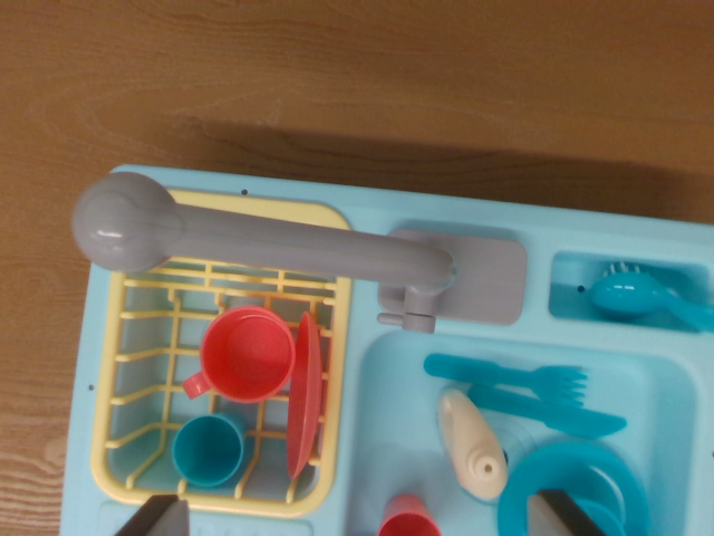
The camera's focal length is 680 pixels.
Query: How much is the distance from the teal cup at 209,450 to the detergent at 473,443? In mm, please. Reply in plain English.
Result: 177mm or so.
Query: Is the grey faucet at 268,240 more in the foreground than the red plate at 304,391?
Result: yep
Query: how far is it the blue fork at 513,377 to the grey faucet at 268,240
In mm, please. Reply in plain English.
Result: I get 285mm.
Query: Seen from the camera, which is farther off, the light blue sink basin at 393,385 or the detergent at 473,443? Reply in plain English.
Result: Farther: the light blue sink basin
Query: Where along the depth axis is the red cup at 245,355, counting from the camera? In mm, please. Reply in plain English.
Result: About 458mm from the camera.
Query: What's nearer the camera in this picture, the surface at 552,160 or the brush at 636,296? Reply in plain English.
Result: The brush at 636,296 is nearer the lens.
